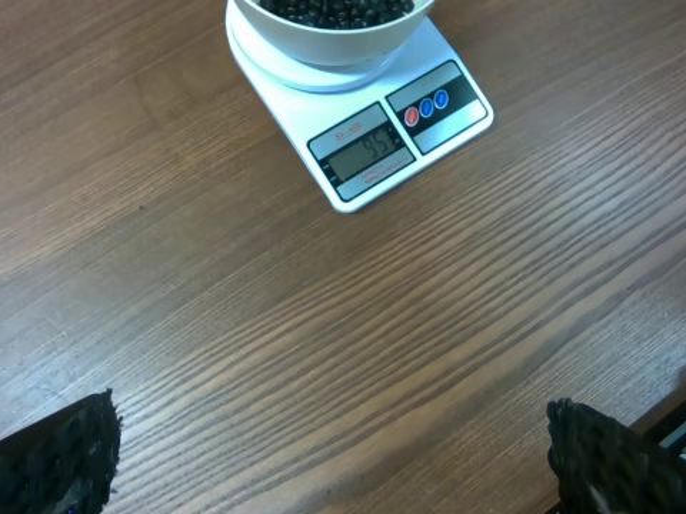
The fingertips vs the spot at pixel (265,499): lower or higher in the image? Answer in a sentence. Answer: The fingertips are higher in the image.
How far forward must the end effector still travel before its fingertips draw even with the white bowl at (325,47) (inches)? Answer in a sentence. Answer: The forward offset of the white bowl at (325,47) from the gripper's fingertips along the tool axis is 9.9in.
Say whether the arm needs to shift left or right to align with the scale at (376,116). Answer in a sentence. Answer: The lateral correction needed for the scale at (376,116) is to the right.
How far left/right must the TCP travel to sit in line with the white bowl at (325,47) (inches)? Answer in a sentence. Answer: To line the gripper up with the white bowl at (325,47), it needs to move 0.5in left.
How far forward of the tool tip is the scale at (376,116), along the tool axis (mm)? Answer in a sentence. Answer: Only counting the approach direction, the scale at (376,116) is forward of the fingertip plane by 295mm.
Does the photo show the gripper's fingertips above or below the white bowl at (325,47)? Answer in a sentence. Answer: The gripper's fingertips appear below the white bowl at (325,47) in the photo.
